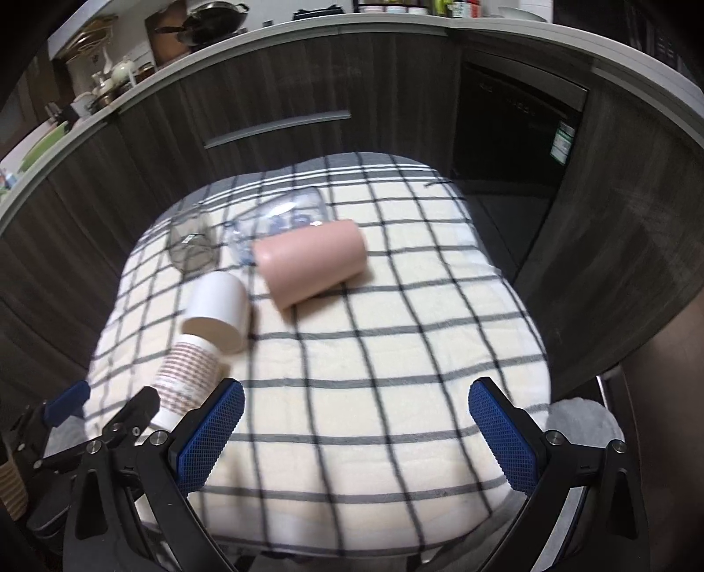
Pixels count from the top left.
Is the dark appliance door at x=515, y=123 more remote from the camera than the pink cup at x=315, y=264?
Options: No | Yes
Yes
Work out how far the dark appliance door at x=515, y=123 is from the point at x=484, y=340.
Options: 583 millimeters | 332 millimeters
583 millimeters
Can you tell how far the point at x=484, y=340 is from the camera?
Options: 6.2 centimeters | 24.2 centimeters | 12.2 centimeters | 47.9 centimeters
24.2 centimeters
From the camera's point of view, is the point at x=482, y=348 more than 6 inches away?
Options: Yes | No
Yes
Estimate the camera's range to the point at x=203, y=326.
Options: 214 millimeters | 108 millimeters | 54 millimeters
214 millimeters
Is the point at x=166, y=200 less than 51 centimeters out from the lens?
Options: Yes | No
No
